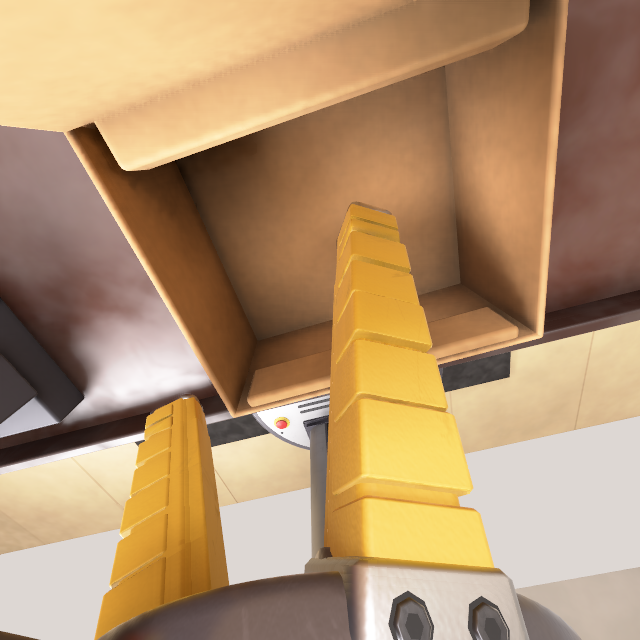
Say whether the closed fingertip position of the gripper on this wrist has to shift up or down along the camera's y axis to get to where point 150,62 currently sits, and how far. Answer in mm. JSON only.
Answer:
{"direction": "up", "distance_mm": 77}

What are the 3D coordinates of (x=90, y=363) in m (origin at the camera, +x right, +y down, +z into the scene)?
(-0.158, 0.030, 0.194)

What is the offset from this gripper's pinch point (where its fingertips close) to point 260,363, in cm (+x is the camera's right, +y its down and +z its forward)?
(-3.1, -0.1, 2.1)

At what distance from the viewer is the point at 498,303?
0.456 ft

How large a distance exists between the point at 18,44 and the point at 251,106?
50mm

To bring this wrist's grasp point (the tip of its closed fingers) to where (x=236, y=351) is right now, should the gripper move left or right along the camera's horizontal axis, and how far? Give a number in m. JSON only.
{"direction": "left", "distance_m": 0.041}

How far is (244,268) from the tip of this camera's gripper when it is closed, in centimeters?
7.4

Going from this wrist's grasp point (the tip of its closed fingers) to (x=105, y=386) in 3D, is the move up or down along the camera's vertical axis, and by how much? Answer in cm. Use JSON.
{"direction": "down", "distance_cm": 2.2}

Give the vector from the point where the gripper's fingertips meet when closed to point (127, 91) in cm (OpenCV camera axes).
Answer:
(-4.2, -7.9, -7.3)

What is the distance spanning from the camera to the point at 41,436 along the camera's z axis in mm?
221

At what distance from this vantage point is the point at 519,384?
1163mm

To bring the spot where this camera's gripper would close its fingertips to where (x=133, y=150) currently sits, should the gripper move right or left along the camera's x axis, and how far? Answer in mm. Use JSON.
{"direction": "left", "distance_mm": 51}

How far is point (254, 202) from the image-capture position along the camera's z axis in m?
0.149

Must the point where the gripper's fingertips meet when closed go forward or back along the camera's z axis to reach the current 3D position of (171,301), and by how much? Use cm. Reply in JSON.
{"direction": "back", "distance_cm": 3.5}

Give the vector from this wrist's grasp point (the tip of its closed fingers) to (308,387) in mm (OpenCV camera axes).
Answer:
(-2, 4, -16)

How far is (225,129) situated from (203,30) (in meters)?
0.030

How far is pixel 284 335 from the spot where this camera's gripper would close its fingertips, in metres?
0.050

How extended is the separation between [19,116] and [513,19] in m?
0.120

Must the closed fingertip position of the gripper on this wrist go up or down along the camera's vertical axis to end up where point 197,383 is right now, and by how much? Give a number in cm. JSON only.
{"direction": "down", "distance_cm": 2.1}

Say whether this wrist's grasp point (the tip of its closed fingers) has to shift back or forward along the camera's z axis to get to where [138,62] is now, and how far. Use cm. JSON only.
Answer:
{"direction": "back", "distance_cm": 8.4}
